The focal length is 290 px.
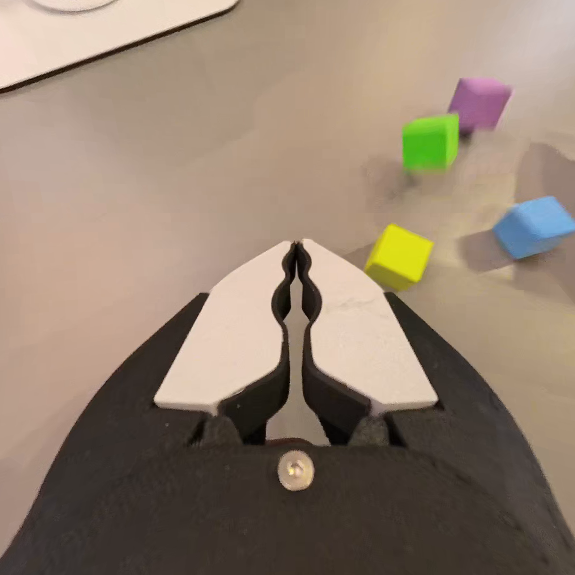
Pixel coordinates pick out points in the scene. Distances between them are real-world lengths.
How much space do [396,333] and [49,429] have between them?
0.18 metres

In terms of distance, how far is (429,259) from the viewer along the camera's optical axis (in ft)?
0.59

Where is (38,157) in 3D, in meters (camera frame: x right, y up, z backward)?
(-0.163, 0.087, -0.193)

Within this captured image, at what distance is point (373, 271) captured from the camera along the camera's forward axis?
0.16 meters

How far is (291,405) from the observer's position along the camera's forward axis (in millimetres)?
159

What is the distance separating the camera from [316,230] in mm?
184

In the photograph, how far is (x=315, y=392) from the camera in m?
0.07

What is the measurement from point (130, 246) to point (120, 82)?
13.2cm

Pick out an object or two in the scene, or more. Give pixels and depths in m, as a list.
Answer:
- blue cube [535, 226]: 0.155 m
- yellow cube [398, 257]: 0.153 m

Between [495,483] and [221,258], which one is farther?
[221,258]

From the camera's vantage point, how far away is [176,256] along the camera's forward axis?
0.585 ft

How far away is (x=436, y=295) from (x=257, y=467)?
158 millimetres

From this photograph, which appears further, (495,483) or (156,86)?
(156,86)

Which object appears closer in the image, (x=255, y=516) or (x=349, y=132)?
(x=255, y=516)

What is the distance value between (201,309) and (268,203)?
0.12 meters

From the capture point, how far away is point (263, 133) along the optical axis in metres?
0.20

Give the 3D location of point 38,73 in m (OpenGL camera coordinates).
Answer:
(-0.176, 0.153, -0.204)

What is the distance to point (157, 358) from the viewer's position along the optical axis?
7.5 centimetres
